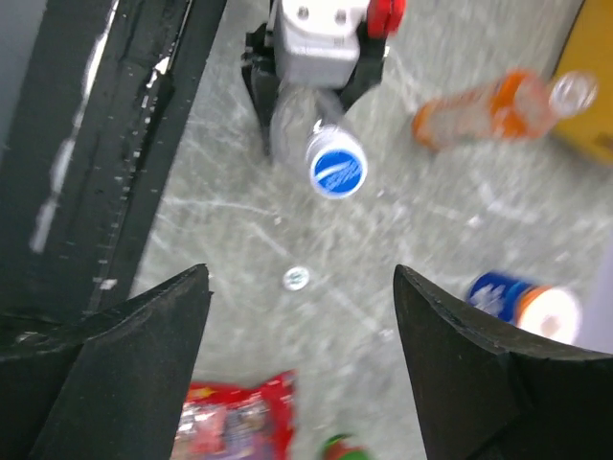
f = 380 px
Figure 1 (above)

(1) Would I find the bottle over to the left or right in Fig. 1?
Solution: right
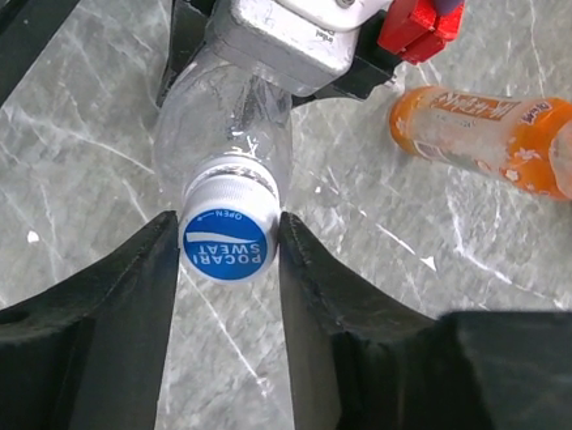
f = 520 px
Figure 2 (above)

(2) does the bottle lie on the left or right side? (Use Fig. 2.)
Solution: right
